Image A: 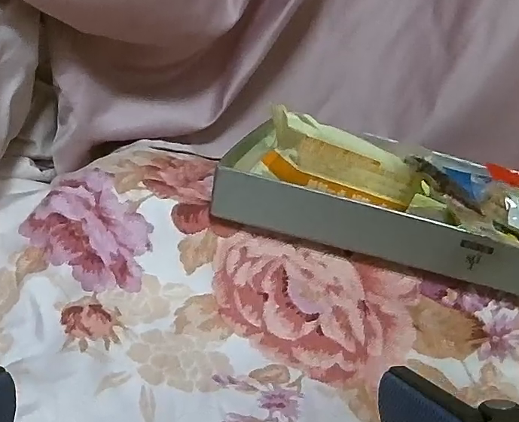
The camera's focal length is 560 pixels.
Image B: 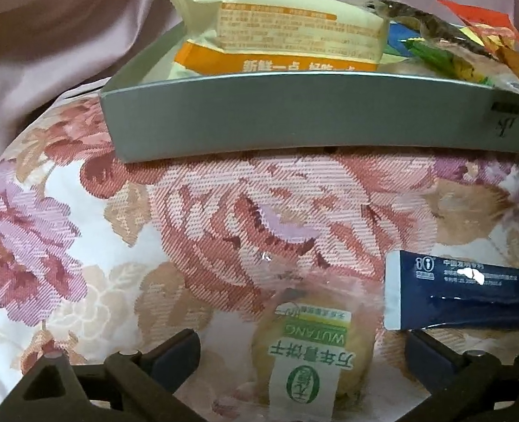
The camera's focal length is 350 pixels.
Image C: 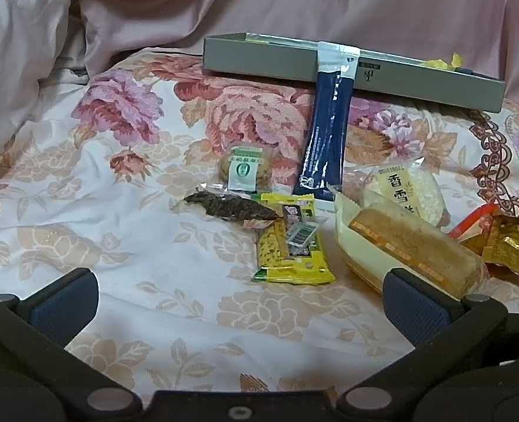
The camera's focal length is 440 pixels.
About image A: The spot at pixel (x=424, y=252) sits 37 centimeters from the camera.
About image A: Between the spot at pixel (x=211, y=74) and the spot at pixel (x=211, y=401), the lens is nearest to the spot at pixel (x=211, y=401).
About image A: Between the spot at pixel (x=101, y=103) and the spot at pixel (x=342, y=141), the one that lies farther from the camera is the spot at pixel (x=101, y=103).
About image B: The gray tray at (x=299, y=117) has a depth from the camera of 14 centimeters.
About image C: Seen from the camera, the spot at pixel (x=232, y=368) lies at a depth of 23 centimeters.
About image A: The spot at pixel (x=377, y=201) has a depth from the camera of 43 centimeters.
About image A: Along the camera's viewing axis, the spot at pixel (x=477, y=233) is 35 centimeters out.
